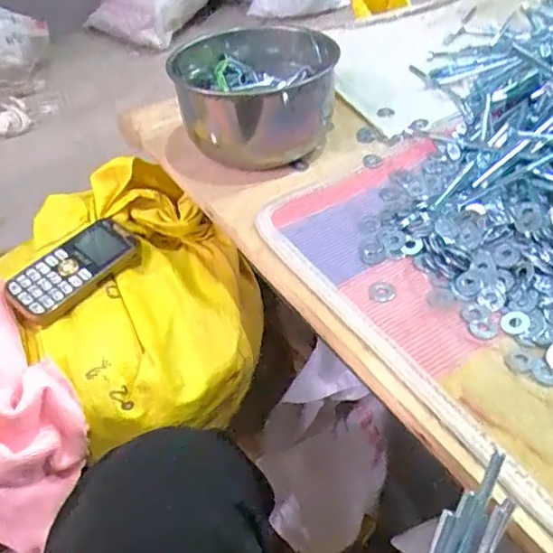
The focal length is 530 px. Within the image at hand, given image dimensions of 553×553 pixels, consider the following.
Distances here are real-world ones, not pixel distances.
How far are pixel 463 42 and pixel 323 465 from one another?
0.61 metres

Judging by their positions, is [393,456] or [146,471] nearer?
[146,471]

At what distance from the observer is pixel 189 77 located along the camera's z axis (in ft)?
1.95

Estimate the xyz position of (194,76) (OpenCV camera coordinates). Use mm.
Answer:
(-92, -225, 600)

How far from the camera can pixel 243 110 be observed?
551 millimetres

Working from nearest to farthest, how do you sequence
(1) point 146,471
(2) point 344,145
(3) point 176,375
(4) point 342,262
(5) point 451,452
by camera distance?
(5) point 451,452
(1) point 146,471
(4) point 342,262
(3) point 176,375
(2) point 344,145

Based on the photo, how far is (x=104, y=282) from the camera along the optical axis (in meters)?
0.52

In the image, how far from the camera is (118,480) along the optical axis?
1.189 ft

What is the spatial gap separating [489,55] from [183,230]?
480 millimetres

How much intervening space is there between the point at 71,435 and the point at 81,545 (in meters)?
0.13

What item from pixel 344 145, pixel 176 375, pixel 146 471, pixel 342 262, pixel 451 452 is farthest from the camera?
pixel 344 145

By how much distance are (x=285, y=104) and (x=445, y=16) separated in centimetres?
45.9

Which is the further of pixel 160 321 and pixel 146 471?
pixel 160 321

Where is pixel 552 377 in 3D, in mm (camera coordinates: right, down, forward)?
(177, 65, 342)

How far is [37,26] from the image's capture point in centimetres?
174.8

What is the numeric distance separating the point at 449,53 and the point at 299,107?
32.1 cm

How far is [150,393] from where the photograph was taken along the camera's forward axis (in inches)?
18.16

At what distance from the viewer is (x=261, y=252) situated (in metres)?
0.45

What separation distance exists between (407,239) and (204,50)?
1.106ft

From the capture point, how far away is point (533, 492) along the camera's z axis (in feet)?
0.95

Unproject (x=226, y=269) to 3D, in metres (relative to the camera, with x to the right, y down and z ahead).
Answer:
(-0.054, -0.007, 0.573)

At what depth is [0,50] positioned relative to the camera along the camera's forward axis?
1723mm

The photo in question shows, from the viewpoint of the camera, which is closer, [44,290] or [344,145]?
[44,290]
